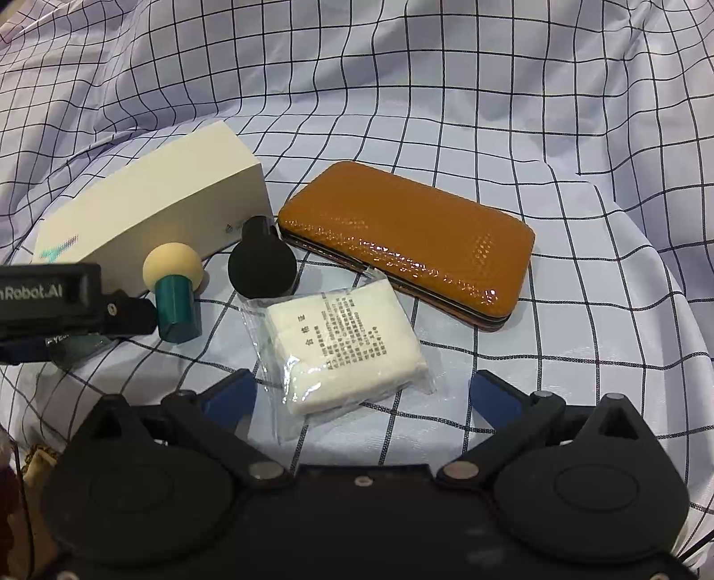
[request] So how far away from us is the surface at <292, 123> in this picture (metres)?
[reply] 0.307
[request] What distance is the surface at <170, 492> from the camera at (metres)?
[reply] 0.043
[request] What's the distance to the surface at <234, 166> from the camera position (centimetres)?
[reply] 18.0
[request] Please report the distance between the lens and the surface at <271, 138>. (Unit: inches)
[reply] 11.6
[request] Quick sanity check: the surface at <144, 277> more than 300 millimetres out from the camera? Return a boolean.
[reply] False
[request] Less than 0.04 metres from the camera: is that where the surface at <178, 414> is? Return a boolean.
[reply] False
